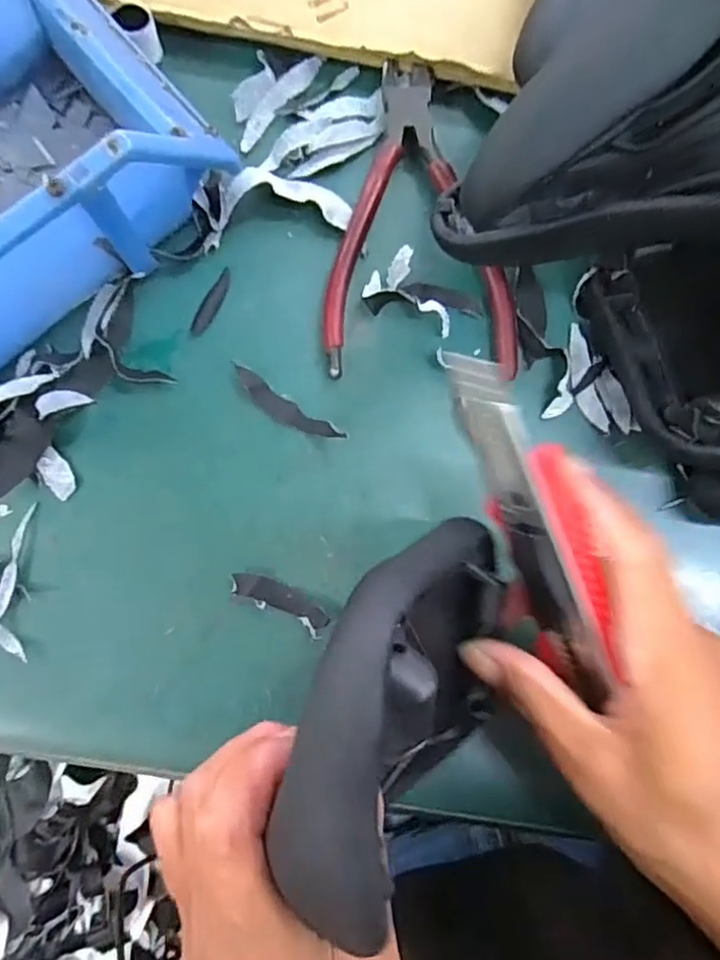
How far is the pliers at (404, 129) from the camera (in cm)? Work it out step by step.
Edges: (390, 60), (513, 377)
Real span across the view ≈ 15.5 cm
Apparent span = √((513 − 390)² + (377 − 60)²) = 340 px
Focal length ≈ 630 px
Distance from the camera = focal length × real span / apparent span = 630 × 15.5 / 340 = 28.7 cm
